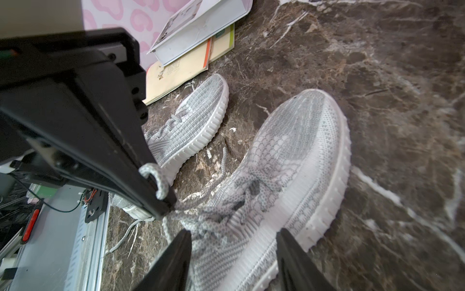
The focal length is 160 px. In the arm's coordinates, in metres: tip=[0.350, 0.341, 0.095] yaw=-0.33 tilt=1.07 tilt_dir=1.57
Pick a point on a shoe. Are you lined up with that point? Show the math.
Shoe: pixel (284, 188)
Spot straight below the gripper: (255, 240)
Error right in the picture ≈ 0.025 m
Error up in the picture ≈ 0.035 m
Picture right, in the arm's axes = (cos(yaw), sin(yaw)) = (cos(-0.33), sin(-0.33)) = (0.946, -0.324)
Picture up, in the arm's axes = (-sin(yaw), cos(yaw)) = (0.324, 0.946)
Move = error right * picture right + error up * picture up = 0.025 * (0.946, -0.324) + 0.035 * (0.324, 0.946) = (0.035, 0.025) m
Goal = tip + move = (0.350, 0.341) + (0.035, 0.025) = (0.385, 0.366) m
Length of the move = sqrt(0.035^2 + 0.025^2) = 0.043 m
Lined up (within 0.02 m)? 0.043 >= 0.02, so no
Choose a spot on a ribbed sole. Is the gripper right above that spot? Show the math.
Ribbed sole: pixel (172, 166)
Spot straight below the gripper: (255, 240)
Error right in the picture ≈ -0.141 m
Error up in the picture ≈ 0.094 m
Picture right, in the arm's axes = (cos(yaw), sin(yaw)) = (cos(-0.33), sin(-0.33)) = (0.946, -0.324)
Picture up, in the arm's axes = (-sin(yaw), cos(yaw)) = (0.324, 0.946)
Move = error right * picture right + error up * picture up = -0.141 * (0.946, -0.324) + 0.094 * (0.324, 0.946) = (-0.103, 0.135) m
Goal = tip + move = (0.350, 0.341) + (-0.103, 0.135) = (0.247, 0.476) m
Length of the move = sqrt((-0.103)^2 + 0.135^2) = 0.170 m
Lined up (within 0.02 m)? 0.170 >= 0.02, so no
